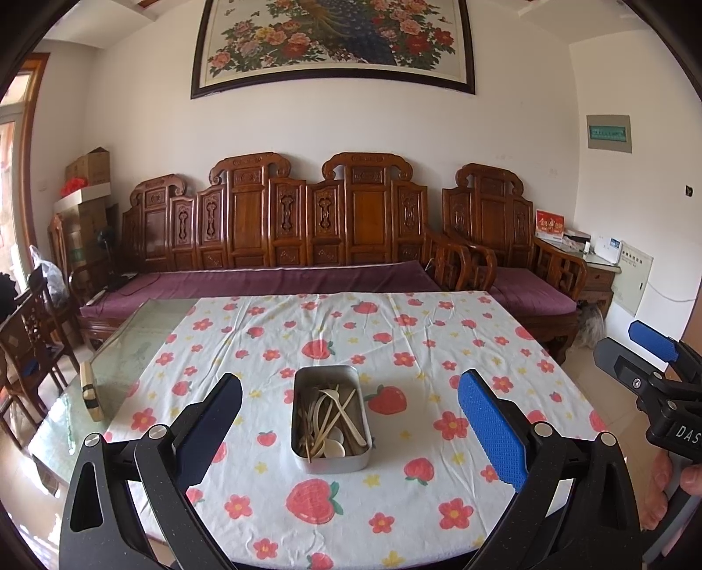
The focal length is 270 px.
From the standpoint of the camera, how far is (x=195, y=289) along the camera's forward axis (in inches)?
48.35

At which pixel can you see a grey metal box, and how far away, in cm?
[331,463], 33.9 cm

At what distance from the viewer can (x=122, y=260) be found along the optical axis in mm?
1414

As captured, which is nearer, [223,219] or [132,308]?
[132,308]

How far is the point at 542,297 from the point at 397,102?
1348 mm

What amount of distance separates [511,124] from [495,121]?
13.7 cm

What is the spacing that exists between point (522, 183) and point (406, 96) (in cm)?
96.7

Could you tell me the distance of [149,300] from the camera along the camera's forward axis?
869mm

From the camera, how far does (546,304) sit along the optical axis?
1052 mm

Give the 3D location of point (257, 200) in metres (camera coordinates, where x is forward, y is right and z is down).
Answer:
(1.426, -0.539, -0.566)

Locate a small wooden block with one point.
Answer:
[89,392]

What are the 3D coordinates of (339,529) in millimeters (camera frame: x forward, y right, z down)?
(270, -15, 318)

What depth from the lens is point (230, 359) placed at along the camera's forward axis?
0.600 metres

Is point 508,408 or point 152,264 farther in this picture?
point 152,264

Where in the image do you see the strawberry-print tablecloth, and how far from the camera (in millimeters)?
(395, 342), 677 millimeters

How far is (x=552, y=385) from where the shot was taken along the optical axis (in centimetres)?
49.1

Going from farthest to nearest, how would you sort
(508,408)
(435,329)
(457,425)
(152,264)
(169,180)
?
(152,264)
(169,180)
(435,329)
(457,425)
(508,408)

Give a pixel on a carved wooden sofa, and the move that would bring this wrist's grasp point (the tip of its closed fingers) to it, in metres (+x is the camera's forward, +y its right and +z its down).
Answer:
(281,228), offset (1.340, -0.396, -0.432)

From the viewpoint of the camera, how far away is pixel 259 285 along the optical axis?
1.259 m

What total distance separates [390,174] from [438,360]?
1.179 meters

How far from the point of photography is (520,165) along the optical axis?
140.8cm
